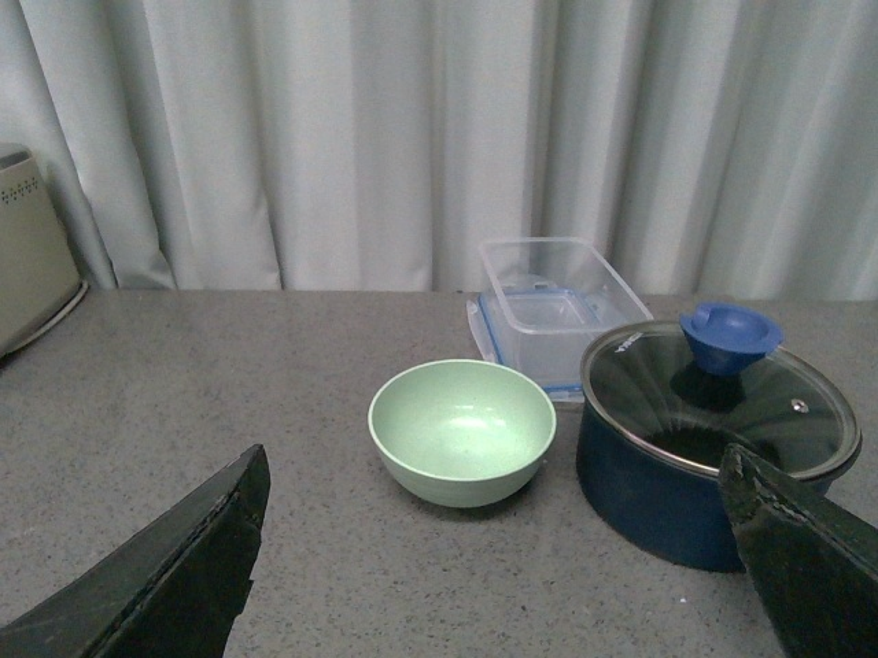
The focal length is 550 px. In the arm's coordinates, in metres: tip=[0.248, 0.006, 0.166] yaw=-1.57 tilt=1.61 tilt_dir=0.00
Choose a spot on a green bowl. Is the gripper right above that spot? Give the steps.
Green bowl: at (463, 431)
Going straight down, the gripper lands: below the picture
Error right in the picture ≈ 0.006 m
Error up in the picture ≈ 0.287 m
Picture right, in the arm's axes = (cos(yaw), sin(yaw)) = (cos(-1.57), sin(-1.57)) = (0.001, -1.000)
Picture up, in the arm's axes = (-sin(yaw), cos(yaw)) = (1.000, 0.001)
Move = error right * picture right + error up * picture up = 0.006 * (0.001, -1.000) + 0.287 * (1.000, 0.001) = (0.287, -0.006) m
Target = tip + move = (0.248, 0.006) + (0.287, -0.006) = (0.535, 0.000) m
Length of the move = sqrt(0.287^2 + (-0.006)^2) = 0.287 m
Lined up (within 0.02 m)? 0.287 >= 0.02, so no
